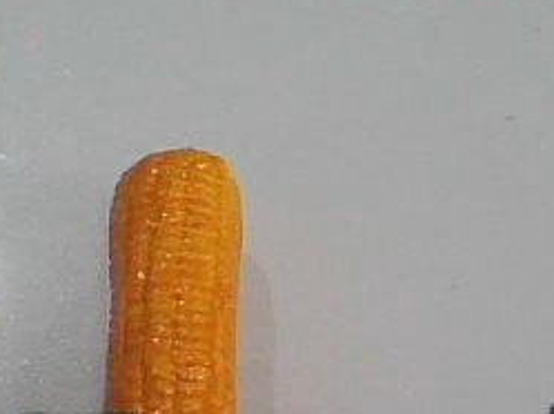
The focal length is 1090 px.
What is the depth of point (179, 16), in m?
0.460
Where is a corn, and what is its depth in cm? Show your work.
Position in the image: (176, 219)
Edge pixels: (107, 355), (234, 358)
Apparent span = √((234 - 107)² + (358 - 355)²) = 127 px
Real span ≈ 3.8 cm
Distance = focal length · real span / apparent span = 1090 · 3.8 / 127 = 32.6 cm
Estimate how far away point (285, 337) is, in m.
0.375
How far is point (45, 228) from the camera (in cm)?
39.5
